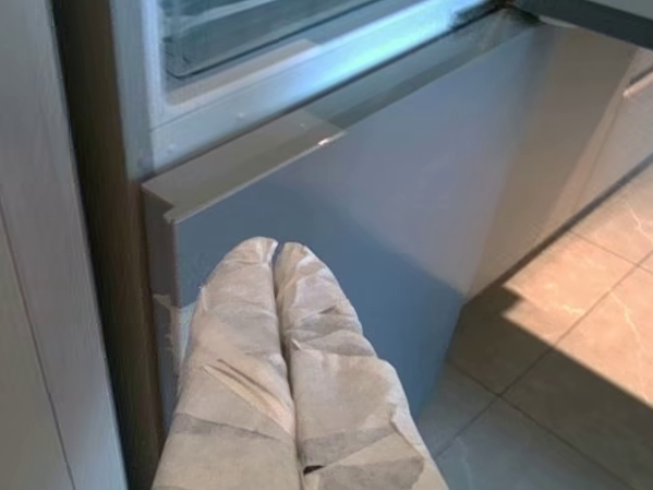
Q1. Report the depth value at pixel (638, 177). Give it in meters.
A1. Maybe 2.241 m.

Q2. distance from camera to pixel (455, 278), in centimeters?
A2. I'd estimate 118.5 cm.

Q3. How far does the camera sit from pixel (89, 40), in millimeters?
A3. Somewhere near 531 mm.

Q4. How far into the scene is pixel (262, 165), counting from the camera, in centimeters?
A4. About 64.9 cm.

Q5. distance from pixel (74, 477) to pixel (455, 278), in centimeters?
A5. approx 66.8 cm

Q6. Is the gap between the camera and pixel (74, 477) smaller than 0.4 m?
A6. No.

